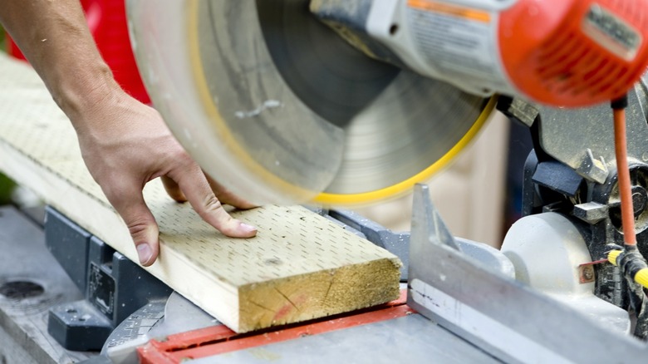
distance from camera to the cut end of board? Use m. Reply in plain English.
I'd estimate 1.012 meters.
